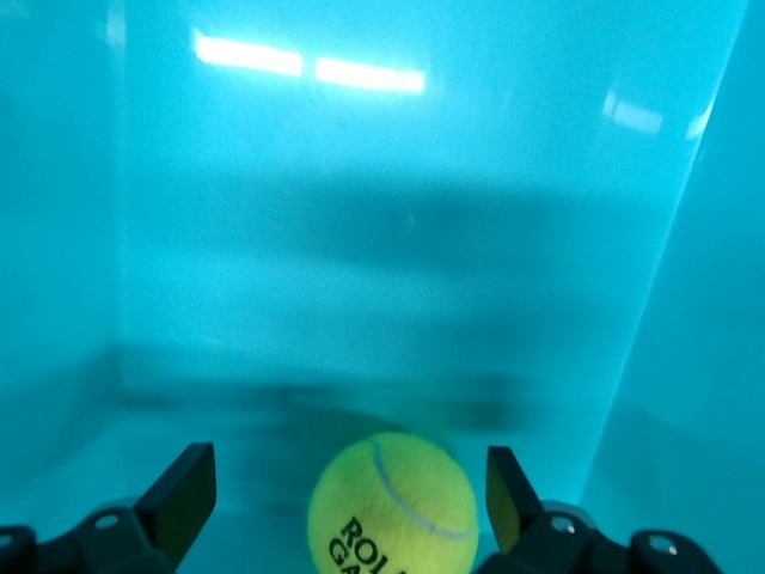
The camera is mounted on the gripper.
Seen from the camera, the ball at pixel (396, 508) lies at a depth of 17cm.
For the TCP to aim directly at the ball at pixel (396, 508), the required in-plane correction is 1cm right and 2cm down.
